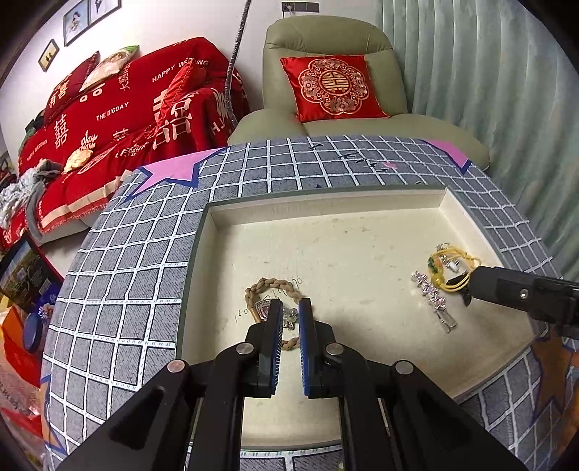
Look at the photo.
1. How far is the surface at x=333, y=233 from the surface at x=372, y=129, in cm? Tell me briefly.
Approximately 70.9 cm.
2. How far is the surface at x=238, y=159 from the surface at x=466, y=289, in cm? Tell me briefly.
Approximately 36.9 cm.
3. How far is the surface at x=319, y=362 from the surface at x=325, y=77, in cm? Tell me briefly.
Approximately 103.9 cm.
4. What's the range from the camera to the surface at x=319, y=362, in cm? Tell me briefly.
Estimated at 7.5 cm.
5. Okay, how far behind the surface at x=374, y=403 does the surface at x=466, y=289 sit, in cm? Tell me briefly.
About 10.3 cm.
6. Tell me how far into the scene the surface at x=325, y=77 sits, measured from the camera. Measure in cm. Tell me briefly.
75.0 cm or so.
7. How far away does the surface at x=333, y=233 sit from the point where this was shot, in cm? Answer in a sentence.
I'd estimate 22.3 cm.
